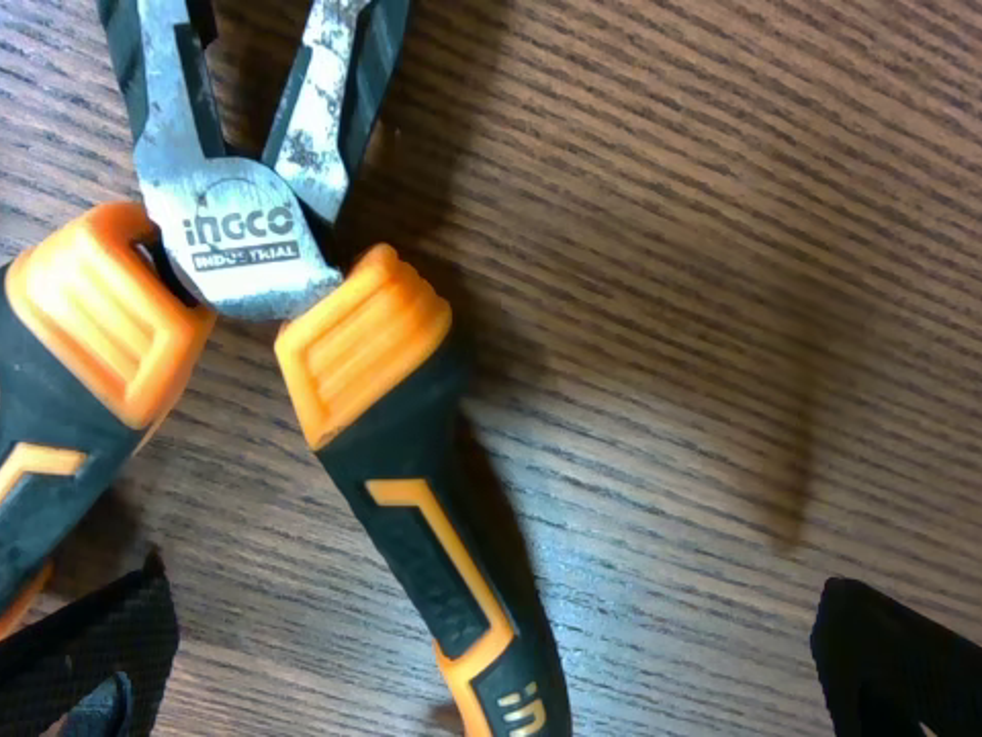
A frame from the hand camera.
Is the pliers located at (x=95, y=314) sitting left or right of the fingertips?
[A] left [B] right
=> [A] left
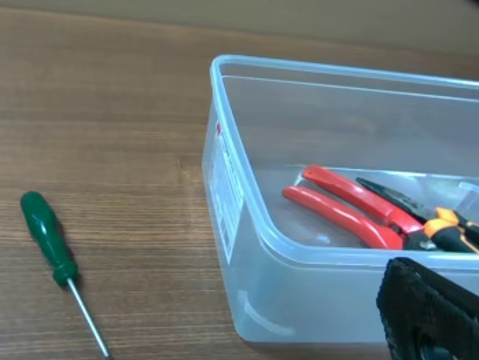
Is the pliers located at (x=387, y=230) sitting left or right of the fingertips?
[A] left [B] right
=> [B] right
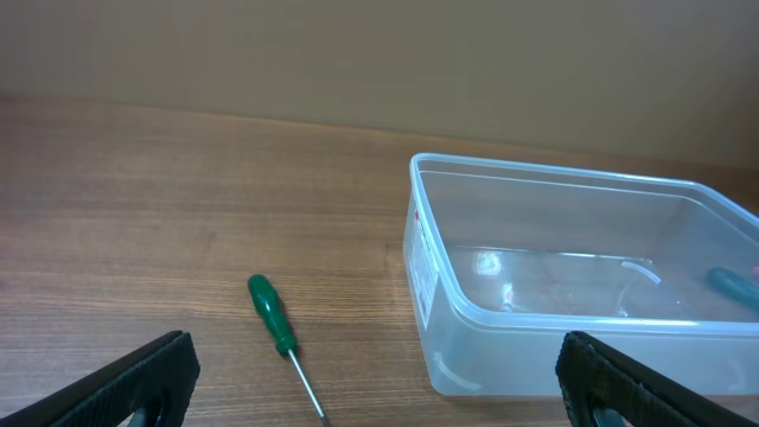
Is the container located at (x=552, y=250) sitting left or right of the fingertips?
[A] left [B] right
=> [B] right
